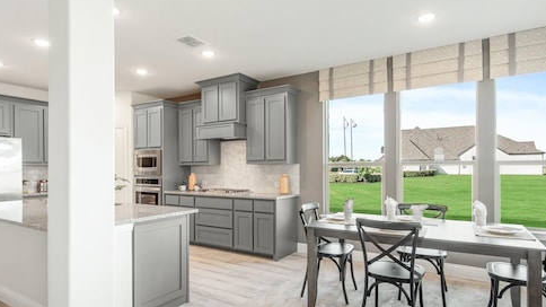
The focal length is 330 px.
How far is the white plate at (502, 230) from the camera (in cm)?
268.8
